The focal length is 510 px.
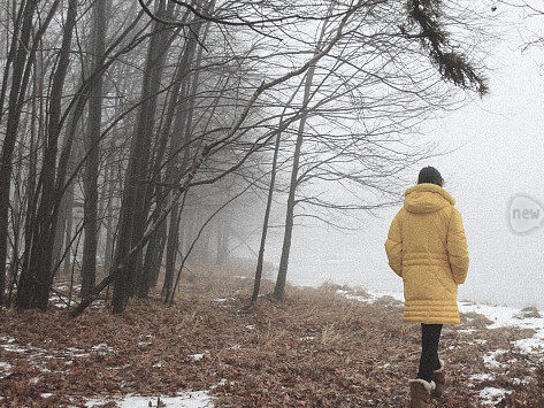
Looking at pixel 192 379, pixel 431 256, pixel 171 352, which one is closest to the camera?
pixel 431 256

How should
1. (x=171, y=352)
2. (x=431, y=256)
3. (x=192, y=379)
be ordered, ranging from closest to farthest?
(x=431, y=256) → (x=192, y=379) → (x=171, y=352)

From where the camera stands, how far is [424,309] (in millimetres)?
4107

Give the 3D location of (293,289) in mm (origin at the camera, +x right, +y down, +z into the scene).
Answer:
(708, 2682, 15837)

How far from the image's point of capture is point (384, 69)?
9.00 m

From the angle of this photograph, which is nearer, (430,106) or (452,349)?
(452,349)

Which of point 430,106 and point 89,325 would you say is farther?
point 430,106

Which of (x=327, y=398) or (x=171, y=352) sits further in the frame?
(x=171, y=352)

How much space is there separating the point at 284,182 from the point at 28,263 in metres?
10.3

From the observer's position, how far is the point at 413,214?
433 cm

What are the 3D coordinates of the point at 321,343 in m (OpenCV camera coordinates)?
(0.73, 2.05, 7.35)

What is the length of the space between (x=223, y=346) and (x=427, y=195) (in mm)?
3821

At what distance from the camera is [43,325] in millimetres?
7325

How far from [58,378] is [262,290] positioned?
10.3 meters

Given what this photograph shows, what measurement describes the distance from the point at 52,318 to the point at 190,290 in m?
6.56

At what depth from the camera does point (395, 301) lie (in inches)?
536

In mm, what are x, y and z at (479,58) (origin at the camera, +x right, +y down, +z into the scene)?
(2337, -1646, 5582)

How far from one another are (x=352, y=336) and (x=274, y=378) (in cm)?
330

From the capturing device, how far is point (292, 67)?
347 inches

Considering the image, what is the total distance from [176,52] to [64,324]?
30.4 feet

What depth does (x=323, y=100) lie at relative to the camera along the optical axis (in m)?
9.21

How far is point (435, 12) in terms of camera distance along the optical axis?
4.60 m

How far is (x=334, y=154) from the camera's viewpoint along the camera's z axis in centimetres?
1202
